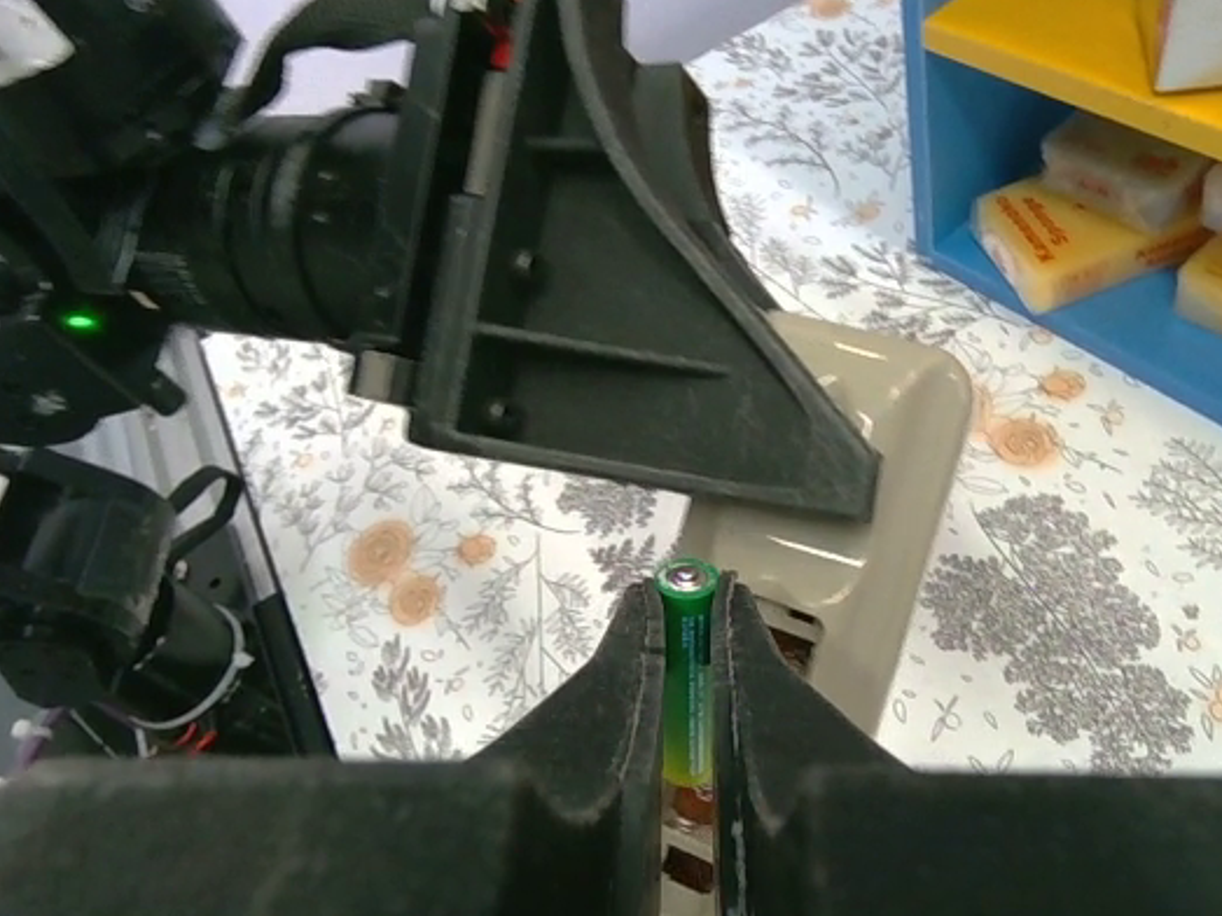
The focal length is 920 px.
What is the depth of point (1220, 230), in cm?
42.0
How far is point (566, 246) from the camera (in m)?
0.181
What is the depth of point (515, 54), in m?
0.173
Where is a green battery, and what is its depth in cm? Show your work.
Position in the image: (688, 583)
Endpoints: (688, 559), (688, 786)
Apparent size = 786 - 559 = 227 px
True size ≈ 3.4 cm
Distance from the camera = focal length · true size / apparent size = 920 · 3.4 / 227 = 13.8 cm
